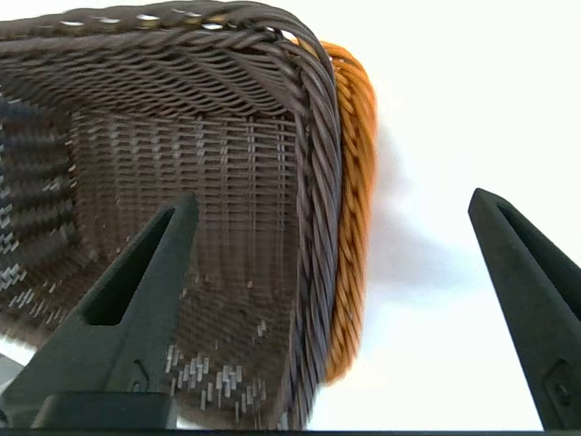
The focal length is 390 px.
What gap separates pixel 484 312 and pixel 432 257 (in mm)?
54

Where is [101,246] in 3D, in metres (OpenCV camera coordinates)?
(-0.188, 0.029, 0.390)

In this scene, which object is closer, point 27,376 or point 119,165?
point 27,376

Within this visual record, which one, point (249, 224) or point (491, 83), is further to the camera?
point (249, 224)

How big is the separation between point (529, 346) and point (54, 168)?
0.410m

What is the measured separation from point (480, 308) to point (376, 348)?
0.092 m

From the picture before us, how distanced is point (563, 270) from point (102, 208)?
1.258 feet

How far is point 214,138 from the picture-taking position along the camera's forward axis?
0.320m

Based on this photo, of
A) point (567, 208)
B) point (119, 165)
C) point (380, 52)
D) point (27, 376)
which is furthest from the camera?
point (119, 165)

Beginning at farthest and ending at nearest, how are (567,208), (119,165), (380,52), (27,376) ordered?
(119,165) → (380,52) → (567,208) → (27,376)

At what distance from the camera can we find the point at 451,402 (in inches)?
12.11

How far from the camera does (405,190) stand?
303mm

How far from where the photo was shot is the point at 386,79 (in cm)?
29.9

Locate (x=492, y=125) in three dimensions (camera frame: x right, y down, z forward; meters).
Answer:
(0.141, -0.064, 0.270)

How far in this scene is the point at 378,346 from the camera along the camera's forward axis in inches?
12.96

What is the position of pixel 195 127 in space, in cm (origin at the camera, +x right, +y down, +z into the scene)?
(-7.9, -7.5, 32.4)

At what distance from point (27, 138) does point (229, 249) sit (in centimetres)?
21.2

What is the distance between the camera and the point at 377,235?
1.042ft

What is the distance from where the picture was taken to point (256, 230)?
324mm

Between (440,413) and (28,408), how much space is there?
0.324 metres

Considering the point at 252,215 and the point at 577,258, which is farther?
the point at 252,215

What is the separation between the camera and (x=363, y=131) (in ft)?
0.615

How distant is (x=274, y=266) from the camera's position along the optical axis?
0.324 metres
